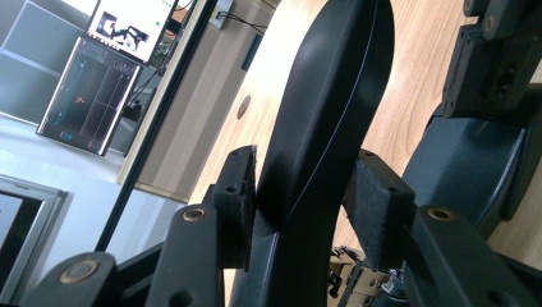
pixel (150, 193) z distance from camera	1.43 meters.
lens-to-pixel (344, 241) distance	0.20 meters.
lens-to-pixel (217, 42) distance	1.50 meters.
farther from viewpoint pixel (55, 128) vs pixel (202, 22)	Pixel (55, 128).
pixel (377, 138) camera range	0.21 meters.
